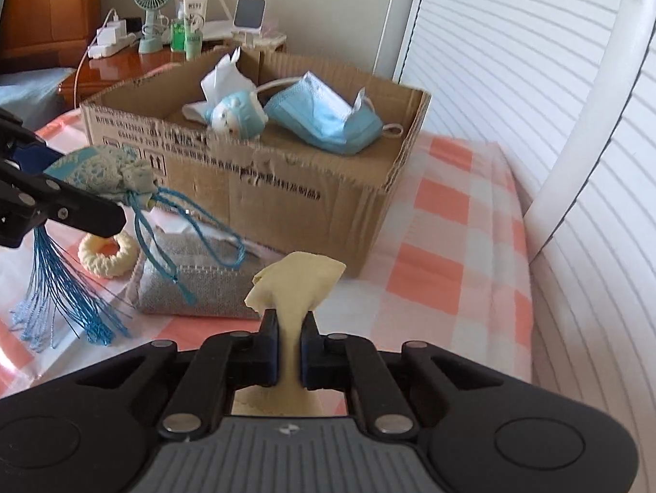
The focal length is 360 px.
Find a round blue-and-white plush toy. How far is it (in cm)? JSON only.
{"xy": [241, 117], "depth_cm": 30.2}
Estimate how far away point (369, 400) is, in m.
0.063
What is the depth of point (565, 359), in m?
0.263
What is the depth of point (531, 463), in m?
0.039
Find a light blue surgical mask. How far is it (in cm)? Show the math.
Pixel: (307, 108)
Opposite edges: (323, 150), (340, 96)
Size in the image = √((340 - 323)² + (150 - 96)²) = 57 px
Real size ≈ 5.5 cm
Distance = focal length · real size / size in the image = 360 · 5.5 / 57 = 34.7 cm
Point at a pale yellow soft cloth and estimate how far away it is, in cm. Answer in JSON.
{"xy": [294, 284], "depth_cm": 13.6}
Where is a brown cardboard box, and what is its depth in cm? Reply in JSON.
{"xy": [289, 195], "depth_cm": 22.0}
